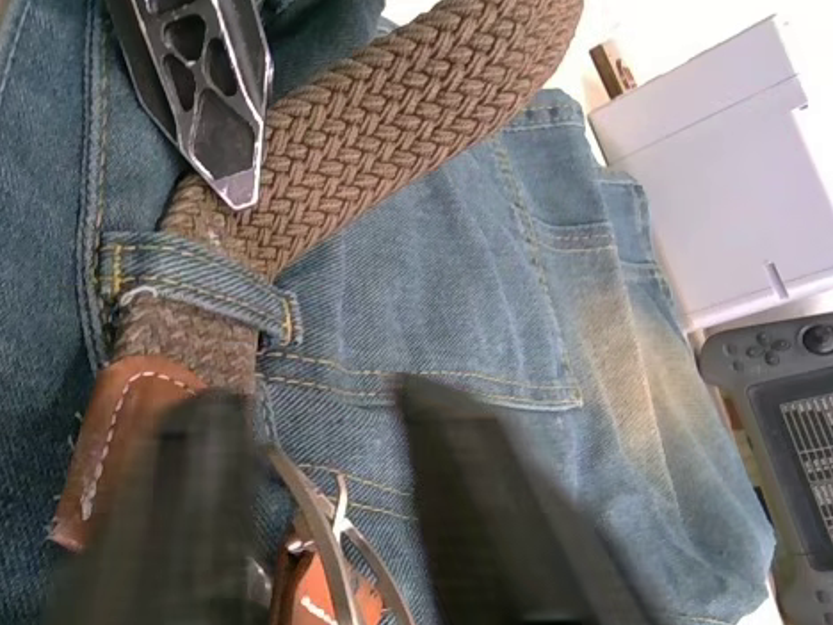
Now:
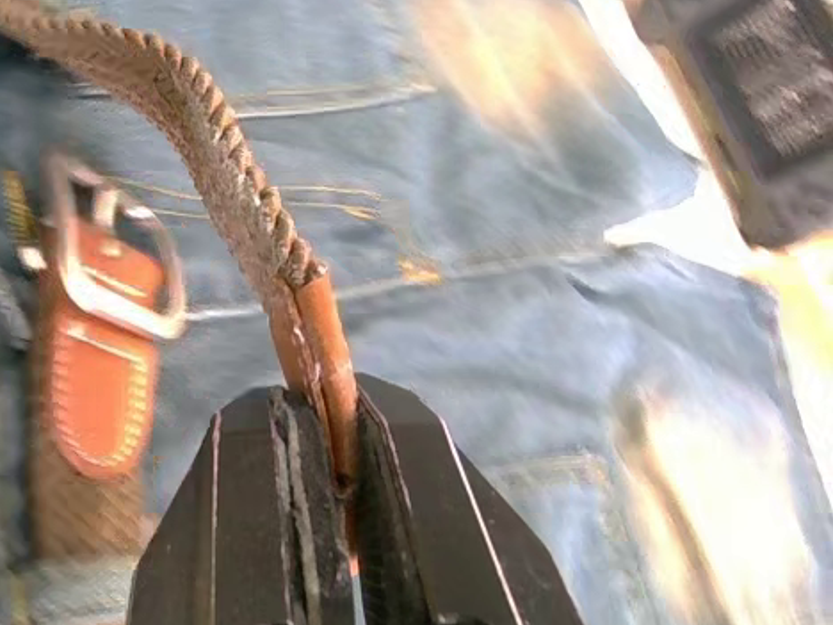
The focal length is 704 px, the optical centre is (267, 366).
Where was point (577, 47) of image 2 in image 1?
[679, 379]
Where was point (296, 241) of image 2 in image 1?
moved
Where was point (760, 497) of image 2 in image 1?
out of view
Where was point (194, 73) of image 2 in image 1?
moved
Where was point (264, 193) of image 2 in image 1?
moved
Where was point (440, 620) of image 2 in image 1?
on the gripper
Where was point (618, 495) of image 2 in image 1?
out of view
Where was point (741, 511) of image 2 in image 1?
out of view
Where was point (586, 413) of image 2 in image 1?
out of view
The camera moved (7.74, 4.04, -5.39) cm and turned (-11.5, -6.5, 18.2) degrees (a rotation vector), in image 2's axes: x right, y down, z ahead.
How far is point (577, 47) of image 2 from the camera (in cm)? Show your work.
In image 1: (679, 379)
Lens distortion: small
With the camera's turn undone = (679, 379) rotated by (11.5, 6.5, -18.2) degrees = (769, 74)
Disparity in x = 769 - 577 = 192 px
Pixels from centre = 769 - 267 = 502 px
Depth = (focal length * move right - pixels from centre * move ahead) / disparity = (704 * 7.74 - 502 * (-5.39)) / 192 = (5448.96 - (-2705.78)) / 192 = 8154.74 / 192 = 42.5 cm
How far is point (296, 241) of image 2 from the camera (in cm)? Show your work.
In image 1: it moved, so can't triangulate
Estimated depth ~ 8.9 cm
